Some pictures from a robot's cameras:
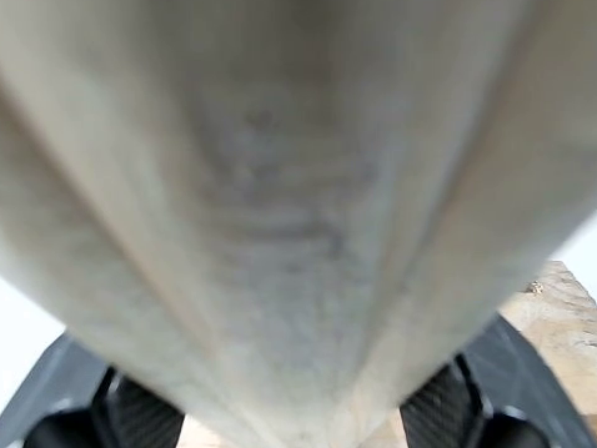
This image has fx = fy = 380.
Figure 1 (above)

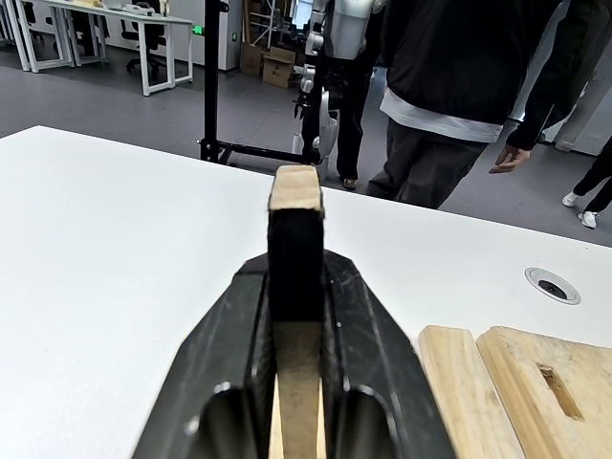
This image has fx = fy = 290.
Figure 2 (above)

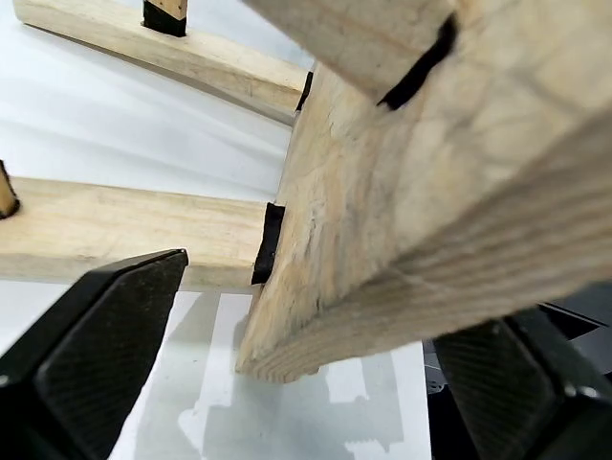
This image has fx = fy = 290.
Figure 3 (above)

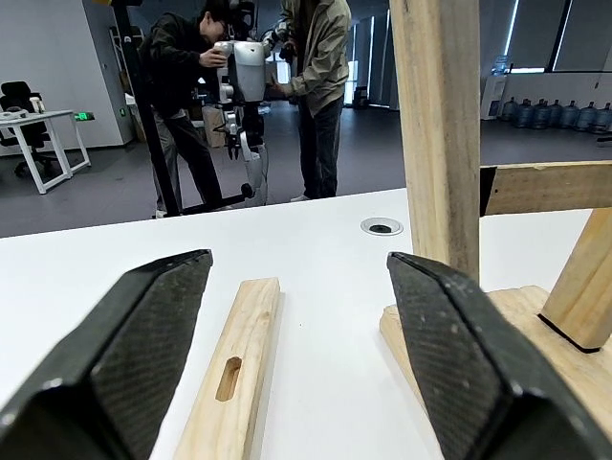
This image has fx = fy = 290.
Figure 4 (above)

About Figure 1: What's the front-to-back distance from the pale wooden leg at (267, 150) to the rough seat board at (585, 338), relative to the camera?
0.143 m
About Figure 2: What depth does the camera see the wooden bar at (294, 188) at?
0.069 m
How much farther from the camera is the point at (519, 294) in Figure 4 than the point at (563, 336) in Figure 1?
0.060 m
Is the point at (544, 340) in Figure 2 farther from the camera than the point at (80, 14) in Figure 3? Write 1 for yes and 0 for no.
1
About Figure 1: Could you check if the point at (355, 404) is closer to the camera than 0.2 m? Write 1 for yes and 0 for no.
1
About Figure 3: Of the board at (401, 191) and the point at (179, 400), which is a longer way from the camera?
the point at (179, 400)
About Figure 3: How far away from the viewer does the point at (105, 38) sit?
0.198 m
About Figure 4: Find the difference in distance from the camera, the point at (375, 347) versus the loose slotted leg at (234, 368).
0.030 m
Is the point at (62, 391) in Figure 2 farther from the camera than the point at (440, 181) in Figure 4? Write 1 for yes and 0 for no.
1
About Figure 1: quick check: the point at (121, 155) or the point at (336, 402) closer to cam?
the point at (121, 155)
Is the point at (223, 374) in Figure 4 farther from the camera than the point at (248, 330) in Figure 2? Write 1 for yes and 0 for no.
1
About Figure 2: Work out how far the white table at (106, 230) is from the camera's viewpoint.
0.269 m
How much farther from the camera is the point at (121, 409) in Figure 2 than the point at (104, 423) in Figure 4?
0.108 m
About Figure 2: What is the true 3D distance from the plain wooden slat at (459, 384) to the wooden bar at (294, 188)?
0.184 m
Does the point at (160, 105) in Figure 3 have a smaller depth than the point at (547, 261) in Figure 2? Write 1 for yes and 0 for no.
1
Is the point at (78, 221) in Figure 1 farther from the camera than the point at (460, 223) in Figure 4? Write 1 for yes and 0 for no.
0
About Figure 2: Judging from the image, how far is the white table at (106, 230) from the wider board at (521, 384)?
0.352 m
